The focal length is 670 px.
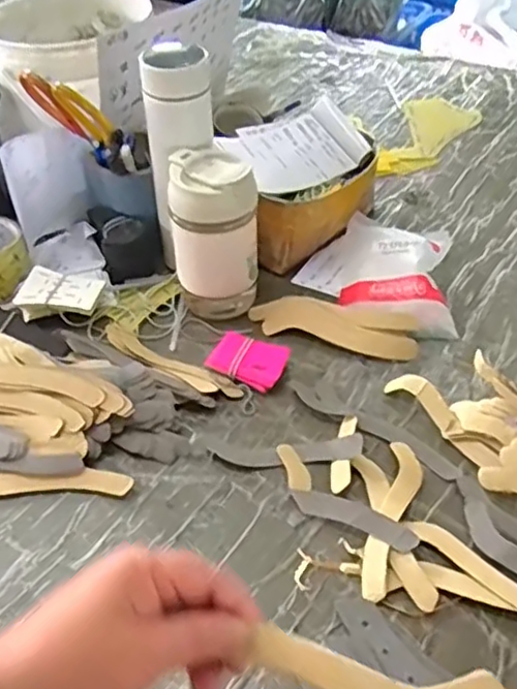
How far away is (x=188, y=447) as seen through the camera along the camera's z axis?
0.570m

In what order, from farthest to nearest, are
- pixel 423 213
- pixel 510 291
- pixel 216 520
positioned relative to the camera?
pixel 423 213
pixel 510 291
pixel 216 520

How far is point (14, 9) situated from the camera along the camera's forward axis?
0.849 m

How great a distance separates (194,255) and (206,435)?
17.9 centimetres

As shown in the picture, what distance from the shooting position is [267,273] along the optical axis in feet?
2.403

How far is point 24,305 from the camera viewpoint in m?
0.678

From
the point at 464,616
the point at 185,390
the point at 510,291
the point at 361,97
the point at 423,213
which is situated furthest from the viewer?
the point at 361,97

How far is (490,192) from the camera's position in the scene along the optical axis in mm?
870

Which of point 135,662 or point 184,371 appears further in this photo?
point 184,371

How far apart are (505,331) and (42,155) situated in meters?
0.515

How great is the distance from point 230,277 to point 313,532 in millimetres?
271

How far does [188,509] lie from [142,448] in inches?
2.88

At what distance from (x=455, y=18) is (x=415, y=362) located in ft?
3.869

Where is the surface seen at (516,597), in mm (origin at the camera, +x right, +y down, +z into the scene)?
(177, 174, 457)

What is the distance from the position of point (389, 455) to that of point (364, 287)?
8.09 inches

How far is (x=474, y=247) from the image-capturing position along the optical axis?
779 millimetres

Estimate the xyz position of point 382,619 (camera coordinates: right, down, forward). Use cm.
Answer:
(8.4, 18.8, 45.2)

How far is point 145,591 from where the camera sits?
1.028 feet

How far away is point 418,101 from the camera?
105.0 centimetres

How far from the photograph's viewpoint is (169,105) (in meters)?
0.611

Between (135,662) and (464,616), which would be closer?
(135,662)

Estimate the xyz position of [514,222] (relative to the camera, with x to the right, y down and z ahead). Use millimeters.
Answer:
(307, -146, 816)

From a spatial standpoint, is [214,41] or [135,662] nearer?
[135,662]
